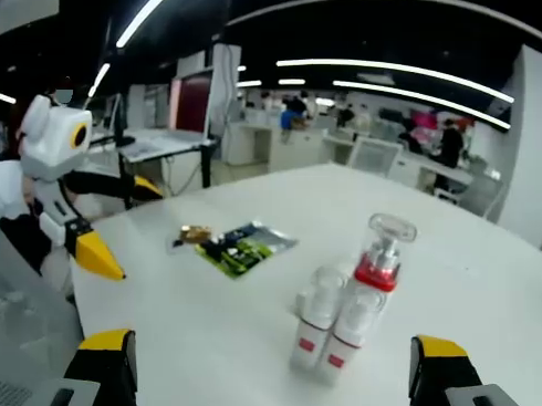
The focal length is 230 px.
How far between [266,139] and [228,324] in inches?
139.24

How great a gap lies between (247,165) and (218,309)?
359.2 centimetres

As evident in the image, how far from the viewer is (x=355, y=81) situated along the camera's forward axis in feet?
13.216

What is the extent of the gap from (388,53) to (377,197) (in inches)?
159.65

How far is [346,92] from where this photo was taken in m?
4.204

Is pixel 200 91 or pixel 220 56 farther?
pixel 220 56

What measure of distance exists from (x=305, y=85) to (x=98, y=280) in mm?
5015

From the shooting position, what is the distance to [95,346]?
66 millimetres

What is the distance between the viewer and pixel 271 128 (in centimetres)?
299.5

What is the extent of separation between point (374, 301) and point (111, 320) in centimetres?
30.4

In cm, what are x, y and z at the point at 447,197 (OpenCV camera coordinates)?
(169.1, -10.5, 179.8)

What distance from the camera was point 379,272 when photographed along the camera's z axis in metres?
0.160

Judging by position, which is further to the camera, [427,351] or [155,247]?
[155,247]

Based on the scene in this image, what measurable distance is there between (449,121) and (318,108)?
8.720 feet

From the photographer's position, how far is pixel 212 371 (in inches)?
7.41

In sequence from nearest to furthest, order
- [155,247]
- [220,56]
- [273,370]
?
[273,370]
[155,247]
[220,56]

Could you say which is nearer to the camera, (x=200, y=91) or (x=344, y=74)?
(x=200, y=91)

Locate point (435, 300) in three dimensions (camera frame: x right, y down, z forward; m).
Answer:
(0.272, 0.152, 0.292)

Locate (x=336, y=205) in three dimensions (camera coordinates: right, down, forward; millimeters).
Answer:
(183, 4, 638)

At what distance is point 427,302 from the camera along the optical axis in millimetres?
289

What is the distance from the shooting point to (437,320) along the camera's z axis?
252 mm

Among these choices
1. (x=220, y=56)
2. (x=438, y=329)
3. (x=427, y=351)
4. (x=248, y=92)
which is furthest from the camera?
(x=248, y=92)

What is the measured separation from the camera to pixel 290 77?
4.464m
